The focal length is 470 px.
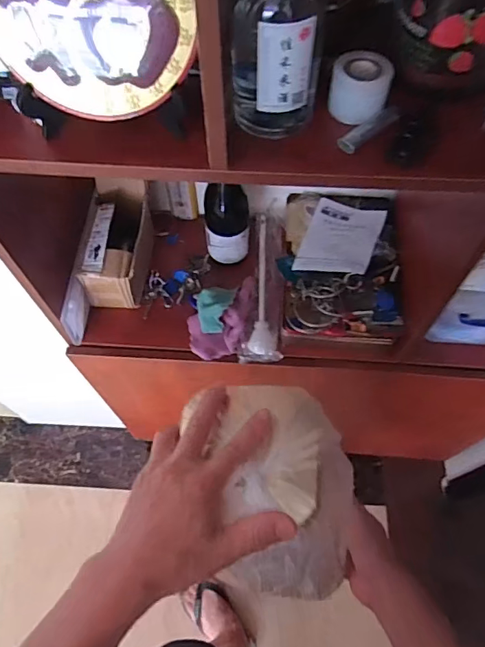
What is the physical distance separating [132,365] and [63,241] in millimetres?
260

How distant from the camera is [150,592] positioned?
331mm

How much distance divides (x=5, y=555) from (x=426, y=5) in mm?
1541

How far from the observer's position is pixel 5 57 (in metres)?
0.423

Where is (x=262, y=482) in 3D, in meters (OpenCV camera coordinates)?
(0.016, 0.127, 0.379)

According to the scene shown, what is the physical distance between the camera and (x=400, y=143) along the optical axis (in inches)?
18.49

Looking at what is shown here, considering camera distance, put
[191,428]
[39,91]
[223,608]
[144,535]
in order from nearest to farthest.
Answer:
[144,535] < [191,428] < [39,91] < [223,608]

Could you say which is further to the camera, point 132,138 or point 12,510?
point 12,510

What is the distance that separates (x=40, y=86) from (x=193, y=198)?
1.674ft

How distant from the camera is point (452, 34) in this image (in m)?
0.433

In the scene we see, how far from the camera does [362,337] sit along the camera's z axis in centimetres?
78.1

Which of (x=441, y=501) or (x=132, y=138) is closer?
(x=132, y=138)

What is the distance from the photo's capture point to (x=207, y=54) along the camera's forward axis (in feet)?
1.185

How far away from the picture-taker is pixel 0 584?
1302mm

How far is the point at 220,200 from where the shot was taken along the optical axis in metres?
0.789

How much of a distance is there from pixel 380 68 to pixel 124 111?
252 millimetres

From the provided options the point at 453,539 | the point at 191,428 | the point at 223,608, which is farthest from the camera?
the point at 453,539

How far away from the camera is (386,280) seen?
2.699ft

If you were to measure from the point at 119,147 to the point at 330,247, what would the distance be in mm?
444

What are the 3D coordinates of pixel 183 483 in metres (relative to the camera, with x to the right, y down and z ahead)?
(-0.045, 0.121, 0.359)

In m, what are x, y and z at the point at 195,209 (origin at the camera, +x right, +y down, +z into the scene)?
(-0.095, -0.229, 0.953)

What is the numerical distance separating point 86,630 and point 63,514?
1156 millimetres

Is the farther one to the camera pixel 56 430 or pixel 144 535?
pixel 56 430
